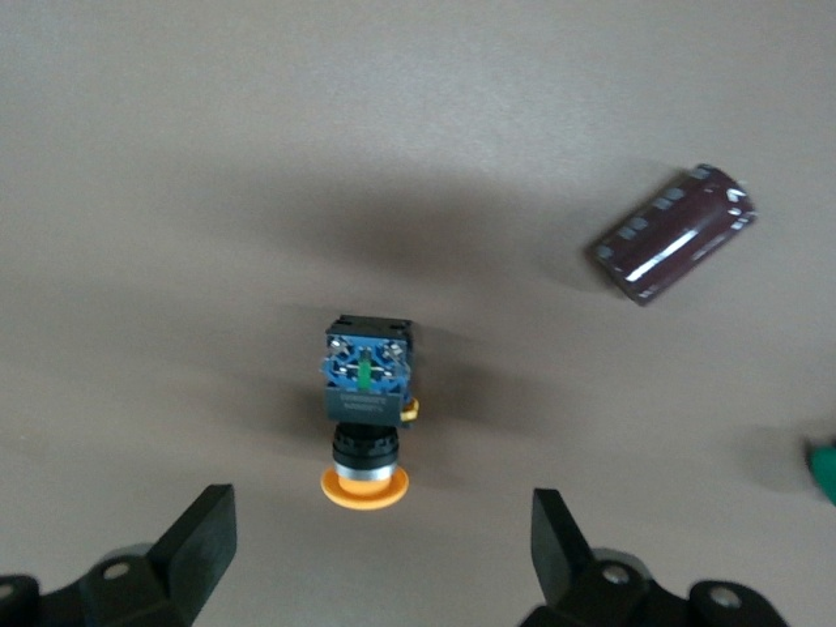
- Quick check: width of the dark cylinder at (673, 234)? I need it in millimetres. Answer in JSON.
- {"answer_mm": 31}
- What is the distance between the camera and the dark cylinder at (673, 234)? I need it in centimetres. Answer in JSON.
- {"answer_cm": 18.4}
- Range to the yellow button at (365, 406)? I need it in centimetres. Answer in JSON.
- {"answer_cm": 20.8}
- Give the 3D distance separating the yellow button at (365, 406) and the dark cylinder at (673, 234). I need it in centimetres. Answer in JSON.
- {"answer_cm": 13.6}
